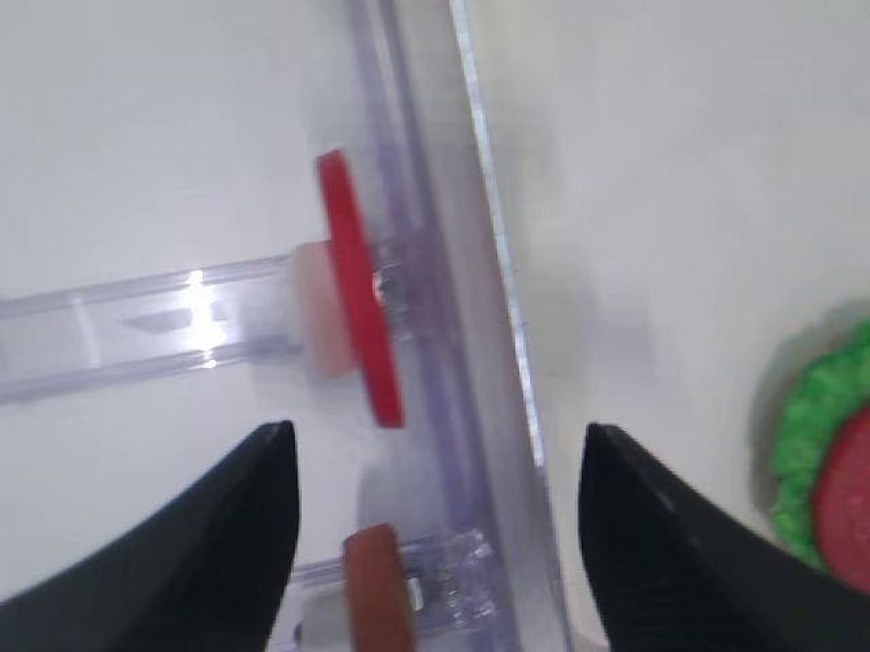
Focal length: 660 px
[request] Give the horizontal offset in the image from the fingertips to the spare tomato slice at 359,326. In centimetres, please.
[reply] left by 2 centimetres
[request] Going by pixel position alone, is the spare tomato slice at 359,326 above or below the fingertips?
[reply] above
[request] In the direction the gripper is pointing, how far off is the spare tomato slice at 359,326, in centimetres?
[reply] 4 centimetres
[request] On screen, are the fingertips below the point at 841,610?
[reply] no
